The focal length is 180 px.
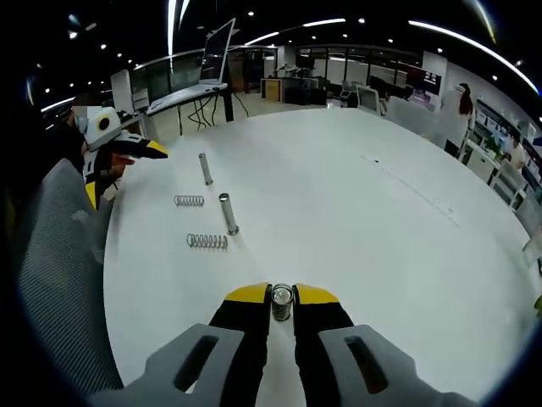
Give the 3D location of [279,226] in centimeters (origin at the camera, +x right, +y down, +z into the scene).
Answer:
(0.1, 2.6, 23.4)

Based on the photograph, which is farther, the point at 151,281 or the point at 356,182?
the point at 356,182

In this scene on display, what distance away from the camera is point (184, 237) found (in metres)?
0.22

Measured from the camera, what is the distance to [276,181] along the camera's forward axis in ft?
1.02

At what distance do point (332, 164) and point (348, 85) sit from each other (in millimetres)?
5764

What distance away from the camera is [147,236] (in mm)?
214

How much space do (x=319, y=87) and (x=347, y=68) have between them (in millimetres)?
1411

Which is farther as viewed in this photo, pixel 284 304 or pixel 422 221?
pixel 422 221

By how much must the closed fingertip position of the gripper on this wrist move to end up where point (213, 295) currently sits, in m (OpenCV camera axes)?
(-0.071, 0.031, 0.037)

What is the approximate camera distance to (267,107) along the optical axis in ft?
13.45

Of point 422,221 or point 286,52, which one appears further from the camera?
point 286,52

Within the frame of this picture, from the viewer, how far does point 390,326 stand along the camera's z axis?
127 millimetres

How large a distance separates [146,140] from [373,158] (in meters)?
0.50

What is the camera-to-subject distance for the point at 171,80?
3.91 metres

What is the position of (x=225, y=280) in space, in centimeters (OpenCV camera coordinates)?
(-5.7, 8.0, 17.7)

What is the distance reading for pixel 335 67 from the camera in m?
4.42

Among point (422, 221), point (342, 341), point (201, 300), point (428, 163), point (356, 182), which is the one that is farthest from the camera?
point (428, 163)

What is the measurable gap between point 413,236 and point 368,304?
0.459 ft

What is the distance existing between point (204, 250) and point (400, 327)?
24.6 cm

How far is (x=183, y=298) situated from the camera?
0.15 metres

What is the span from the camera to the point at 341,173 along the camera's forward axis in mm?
334

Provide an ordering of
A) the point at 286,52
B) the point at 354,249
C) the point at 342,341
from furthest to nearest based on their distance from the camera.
the point at 286,52 > the point at 354,249 > the point at 342,341

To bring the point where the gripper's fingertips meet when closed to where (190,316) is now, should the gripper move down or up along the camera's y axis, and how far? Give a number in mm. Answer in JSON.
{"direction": "down", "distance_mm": 50}

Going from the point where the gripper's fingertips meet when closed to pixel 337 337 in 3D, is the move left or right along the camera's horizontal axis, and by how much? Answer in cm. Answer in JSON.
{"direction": "right", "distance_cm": 1.8}

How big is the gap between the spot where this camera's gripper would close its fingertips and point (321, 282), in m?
0.07

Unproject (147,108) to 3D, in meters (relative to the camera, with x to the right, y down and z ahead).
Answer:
(-1.603, -1.210, 1.514)

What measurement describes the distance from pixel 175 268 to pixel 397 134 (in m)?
0.84
